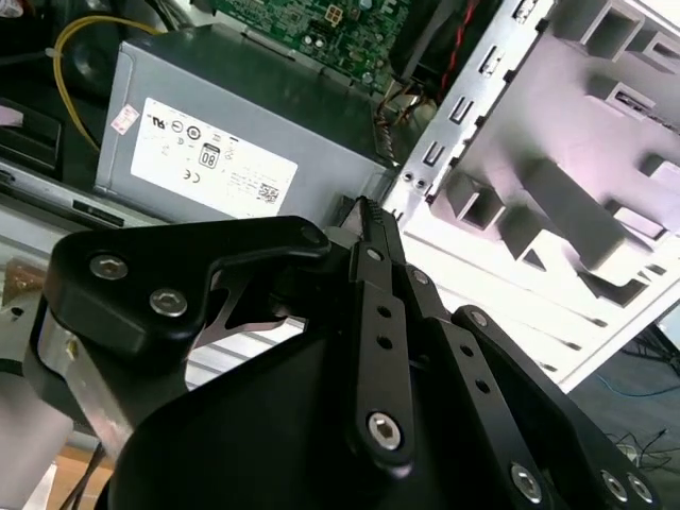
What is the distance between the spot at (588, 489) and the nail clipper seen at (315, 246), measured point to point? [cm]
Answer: No nail clipper in this image.
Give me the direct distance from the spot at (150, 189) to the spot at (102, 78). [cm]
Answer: 18.8 centimetres.
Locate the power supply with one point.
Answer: (228, 149)
